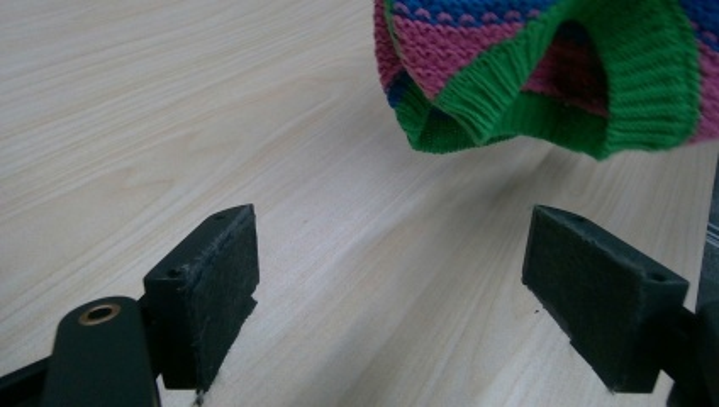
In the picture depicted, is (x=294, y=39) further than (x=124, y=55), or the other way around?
(x=294, y=39)

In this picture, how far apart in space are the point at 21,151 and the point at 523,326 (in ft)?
0.840

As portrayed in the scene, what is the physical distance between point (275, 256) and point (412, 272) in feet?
0.206

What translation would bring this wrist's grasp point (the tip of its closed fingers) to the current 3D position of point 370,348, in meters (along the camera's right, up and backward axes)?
(-0.006, -0.051, -0.032)

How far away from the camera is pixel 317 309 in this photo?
15.2 centimetres

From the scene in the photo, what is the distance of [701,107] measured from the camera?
0.110 m

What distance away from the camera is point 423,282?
0.166 metres

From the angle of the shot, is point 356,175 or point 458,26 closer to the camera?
point 458,26

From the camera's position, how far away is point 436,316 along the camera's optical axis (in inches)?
6.16

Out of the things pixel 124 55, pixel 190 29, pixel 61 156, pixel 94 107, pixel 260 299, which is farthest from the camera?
pixel 190 29

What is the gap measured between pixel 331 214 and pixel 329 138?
57 millimetres

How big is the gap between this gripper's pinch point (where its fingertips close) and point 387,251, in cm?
6.4

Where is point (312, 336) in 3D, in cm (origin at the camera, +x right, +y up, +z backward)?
(-1.8, -5.3, -14.5)

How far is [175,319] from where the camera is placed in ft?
0.215

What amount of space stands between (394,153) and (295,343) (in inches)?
4.80

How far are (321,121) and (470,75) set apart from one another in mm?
128

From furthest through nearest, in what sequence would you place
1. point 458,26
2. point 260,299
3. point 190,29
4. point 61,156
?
point 190,29, point 61,156, point 260,299, point 458,26

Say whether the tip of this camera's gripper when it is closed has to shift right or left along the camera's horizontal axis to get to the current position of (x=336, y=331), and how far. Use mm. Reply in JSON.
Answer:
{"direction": "left", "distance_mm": 19}

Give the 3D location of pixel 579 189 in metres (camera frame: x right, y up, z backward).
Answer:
(0.133, 0.008, -0.219)

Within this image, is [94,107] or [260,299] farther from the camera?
[94,107]

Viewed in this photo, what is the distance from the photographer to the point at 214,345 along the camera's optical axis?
7.4 centimetres

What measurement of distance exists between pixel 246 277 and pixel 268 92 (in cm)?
18.0

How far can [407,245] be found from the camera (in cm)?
17.8

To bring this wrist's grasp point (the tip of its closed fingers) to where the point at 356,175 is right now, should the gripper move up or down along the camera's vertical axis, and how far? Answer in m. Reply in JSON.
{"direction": "up", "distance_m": 0.022}

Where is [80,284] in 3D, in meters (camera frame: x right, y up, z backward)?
(-0.112, -0.033, -0.147)

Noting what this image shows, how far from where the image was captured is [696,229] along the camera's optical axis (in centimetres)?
21.0

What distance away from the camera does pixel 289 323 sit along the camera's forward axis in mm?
147
